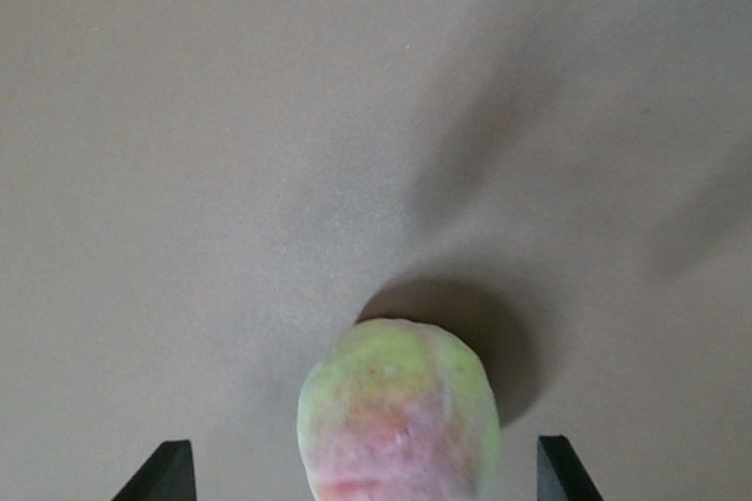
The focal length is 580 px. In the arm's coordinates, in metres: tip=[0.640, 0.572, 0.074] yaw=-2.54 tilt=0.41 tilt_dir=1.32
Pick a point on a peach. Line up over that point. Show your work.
Peach: at (399, 431)
Where the gripper would land: (384, 416)
Gap right in the picture ≈ 0.004 m
Gap up in the picture ≈ -0.004 m
Picture right, in the arm's axes = (cos(yaw), sin(yaw)) = (cos(-2.54), sin(-2.54)) = (-0.824, -0.566)
Picture up, in the arm's axes = (-sin(yaw), cos(yaw)) = (0.566, -0.824)
Move = gap right * picture right + gap up * picture up = 0.004 * (-0.824, -0.566) + (-0.004) * (0.566, -0.824) = (-0.006, 0.001) m
Target = tip + move = (0.640, 0.572) + (-0.006, 0.001) = (0.634, 0.573) m
Distance to move = sqrt((-0.006)^2 + 0.001^2) = 0.006 m
Lined up already (within 0.02 m)? 0.006 < 0.02, so yes
